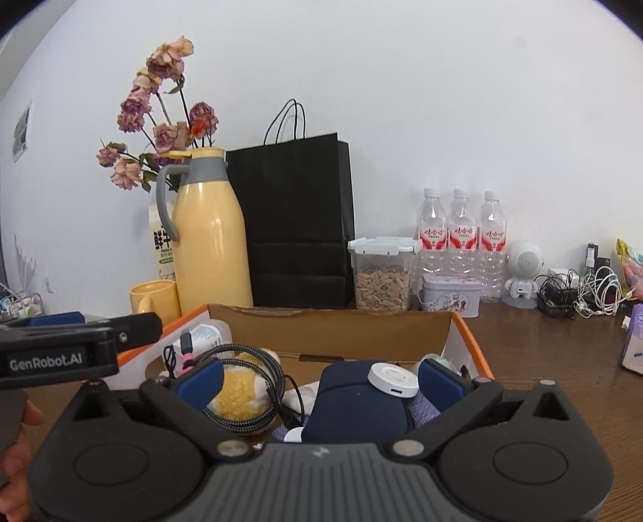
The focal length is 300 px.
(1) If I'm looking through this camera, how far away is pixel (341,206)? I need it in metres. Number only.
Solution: 0.516
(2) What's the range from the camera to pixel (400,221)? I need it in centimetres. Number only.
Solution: 60.8
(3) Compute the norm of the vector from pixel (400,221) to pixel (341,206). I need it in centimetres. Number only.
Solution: 16.0
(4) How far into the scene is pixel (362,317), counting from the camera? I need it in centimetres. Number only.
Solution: 35.6
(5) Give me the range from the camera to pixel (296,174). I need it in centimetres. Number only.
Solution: 53.2
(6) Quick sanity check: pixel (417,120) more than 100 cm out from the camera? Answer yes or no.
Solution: No.
